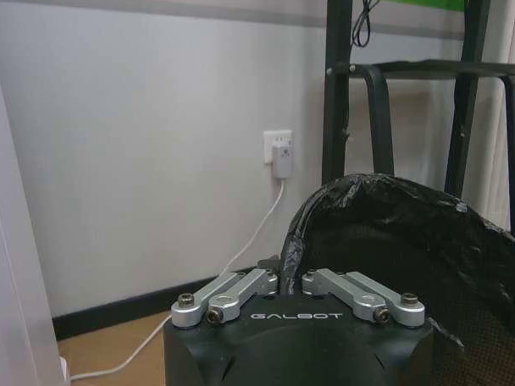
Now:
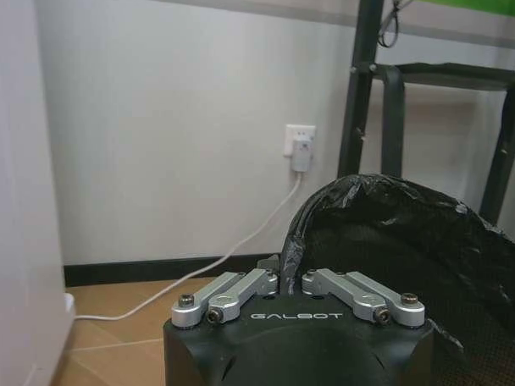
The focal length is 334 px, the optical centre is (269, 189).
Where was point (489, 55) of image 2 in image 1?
[437, 47]
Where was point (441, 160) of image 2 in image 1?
[406, 149]
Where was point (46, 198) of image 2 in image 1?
[31, 255]
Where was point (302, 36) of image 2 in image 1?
[271, 40]
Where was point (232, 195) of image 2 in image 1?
[217, 212]
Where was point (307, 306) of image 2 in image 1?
on the gripper
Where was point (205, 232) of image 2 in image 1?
[193, 255]
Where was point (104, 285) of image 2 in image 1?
[88, 334]
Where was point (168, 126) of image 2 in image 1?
[142, 148]
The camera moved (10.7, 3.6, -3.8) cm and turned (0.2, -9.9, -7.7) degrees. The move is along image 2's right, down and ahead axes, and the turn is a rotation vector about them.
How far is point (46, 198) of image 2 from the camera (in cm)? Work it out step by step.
In image 1: (31, 255)
Lens distortion: small
Without the rotation = (31, 255) rotated by (-0.2, 9.9, 7.7) degrees = (103, 224)
Disparity in x = 103 - 46 = 57 px
Pixels from centre = 103 - 269 = -166 px
Depth = (focal length · move right - pixels from centre · move ahead) / disparity = (334 · 10.7 - (-166) · (-3.8)) / 57 = (3573.8 - 630.8) / 57 = 2943 / 57 = 51.6 cm
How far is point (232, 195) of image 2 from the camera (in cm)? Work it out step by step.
In image 1: (217, 212)
Lens distortion: small
Without the rotation = (217, 212) rotated by (-0.2, 9.9, 7.7) degrees = (272, 210)
Disparity in x = 272 - 232 = 40 px
Pixels from centre = 272 - 269 = 3 px
Depth = (focal length · move right - pixels from centre · move ahead) / disparity = (334 · 10.7 - 3 · (-3.8)) / 40 = (3573.8 - (-11.4)) / 40 = 3585.2 / 40 = 89.6 cm
